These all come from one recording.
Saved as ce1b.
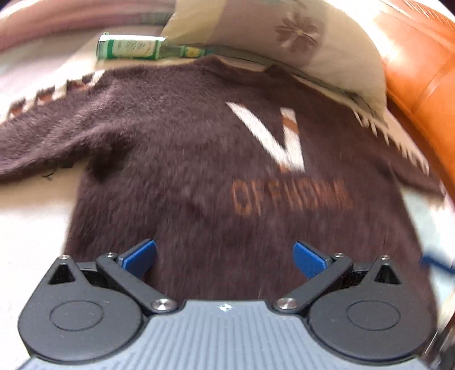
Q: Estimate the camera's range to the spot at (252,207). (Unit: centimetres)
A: 18.3 centimeters.
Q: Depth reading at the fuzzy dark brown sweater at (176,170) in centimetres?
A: 18.4 centimeters.
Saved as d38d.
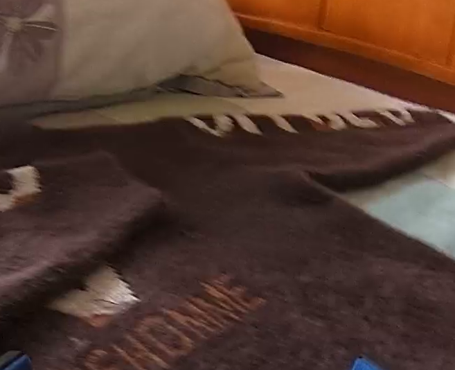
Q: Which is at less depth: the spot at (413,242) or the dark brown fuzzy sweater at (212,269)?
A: The dark brown fuzzy sweater at (212,269).
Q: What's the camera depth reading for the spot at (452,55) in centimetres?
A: 80.3 centimeters.
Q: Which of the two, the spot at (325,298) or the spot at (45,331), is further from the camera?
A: The spot at (325,298).
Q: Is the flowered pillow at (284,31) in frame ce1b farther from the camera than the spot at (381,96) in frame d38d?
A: No.
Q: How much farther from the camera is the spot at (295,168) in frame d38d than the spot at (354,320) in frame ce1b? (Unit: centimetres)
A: 39.5 centimeters.
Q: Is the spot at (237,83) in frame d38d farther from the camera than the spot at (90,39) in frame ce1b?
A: Yes.
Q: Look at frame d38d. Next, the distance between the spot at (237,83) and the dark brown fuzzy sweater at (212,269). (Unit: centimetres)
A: 45.8 centimeters.
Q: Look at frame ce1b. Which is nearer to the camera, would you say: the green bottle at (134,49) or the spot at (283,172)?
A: The spot at (283,172).
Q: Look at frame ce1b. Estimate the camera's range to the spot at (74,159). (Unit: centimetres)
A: 16.3 centimeters.
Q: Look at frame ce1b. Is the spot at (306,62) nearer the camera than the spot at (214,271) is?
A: No.
